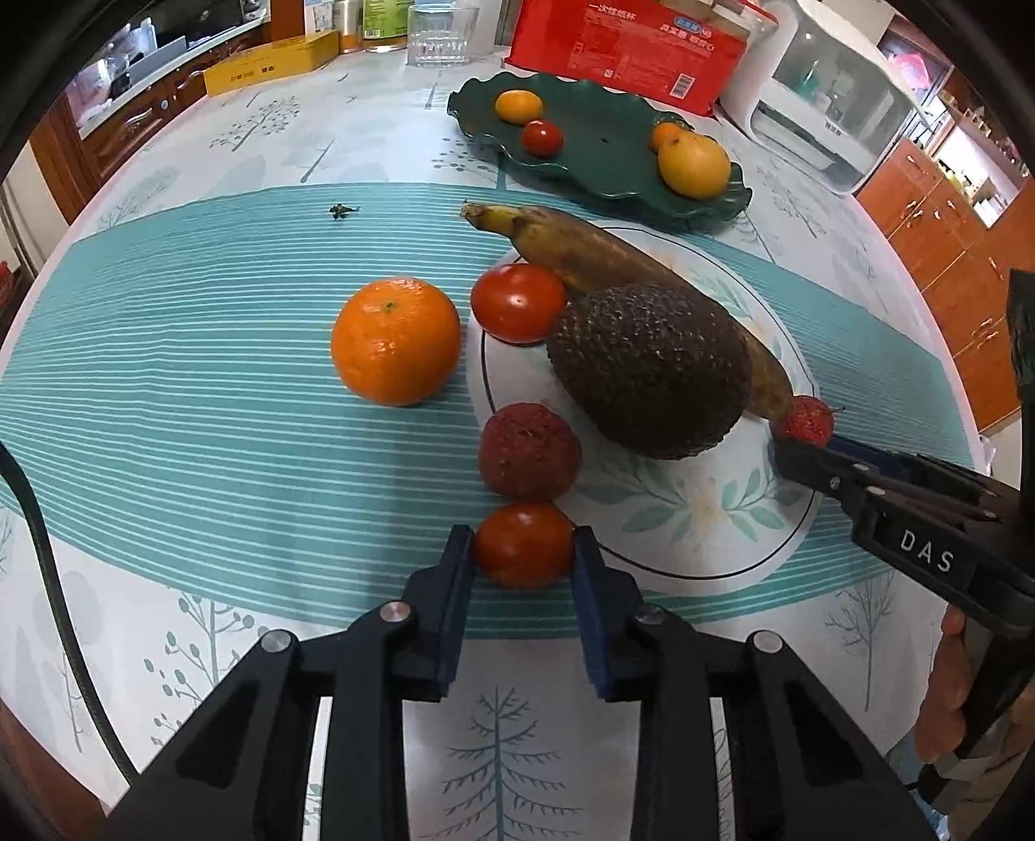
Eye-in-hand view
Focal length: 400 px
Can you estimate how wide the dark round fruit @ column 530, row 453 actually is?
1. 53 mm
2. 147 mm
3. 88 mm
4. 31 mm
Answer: 4. 31 mm
